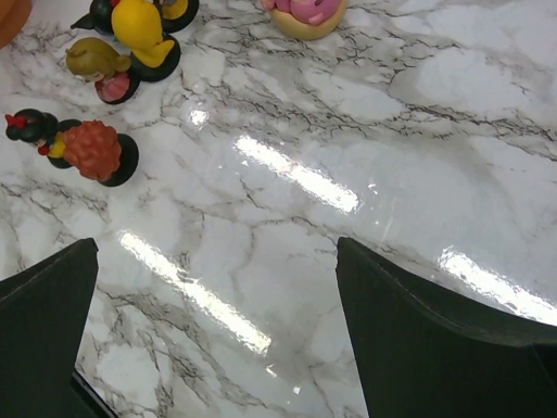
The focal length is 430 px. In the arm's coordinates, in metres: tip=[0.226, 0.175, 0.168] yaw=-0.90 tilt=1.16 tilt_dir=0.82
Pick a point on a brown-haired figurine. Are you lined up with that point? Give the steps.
Brown-haired figurine: pixel (104, 154)
Where the gripper would land if it went straight down: (300, 276)
Error right in the picture: about -0.131 m
Error up in the picture: about 0.090 m
Picture right, in the arm's axes = (cos(yaw), sin(yaw)) = (cos(-0.90), sin(-0.90)) = (0.622, -0.783)
Picture up, in the arm's axes = (-sin(yaw), cos(yaw)) = (0.783, 0.622)
Move = error right * picture right + error up * picture up = -0.131 * (0.622, -0.783) + 0.090 * (0.783, 0.622) = (-0.011, 0.159) m
New position = tip + move = (0.226, 0.175) + (-0.011, 0.159) = (0.215, 0.334) m
Length of the move = sqrt((-0.011)^2 + 0.159^2) = 0.159 m
Lined up (within 0.02 m)? 0.159 >= 0.02, so no
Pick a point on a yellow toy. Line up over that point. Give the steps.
Yellow toy: pixel (136, 21)
Where the gripper would land if it went straight down: (300, 276)
Error right in the picture: about -0.100 m
Error up in the picture: about 0.186 m
Picture right, in the arm's axes = (cos(yaw), sin(yaw)) = (cos(-0.90), sin(-0.90)) = (0.622, -0.783)
Picture up, in the arm's axes = (-sin(yaw), cos(yaw)) = (0.783, 0.622)
Move = error right * picture right + error up * picture up = -0.100 * (0.622, -0.783) + 0.186 * (0.783, 0.622) = (0.083, 0.194) m
New position = tip + move = (0.226, 0.175) + (0.083, 0.194) = (0.309, 0.369) m
Length of the move = sqrt(0.083^2 + 0.194^2) = 0.211 m
Lined up before moving (within 0.02 m)? 0.211 >= 0.02, so no
